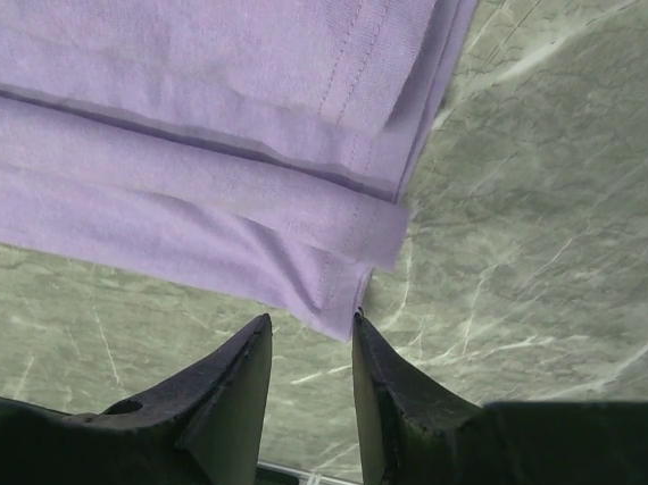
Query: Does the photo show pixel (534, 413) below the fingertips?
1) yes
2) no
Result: 1
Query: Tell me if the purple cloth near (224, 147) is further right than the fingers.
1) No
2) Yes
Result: 1
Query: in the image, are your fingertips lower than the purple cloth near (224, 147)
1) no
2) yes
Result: 2
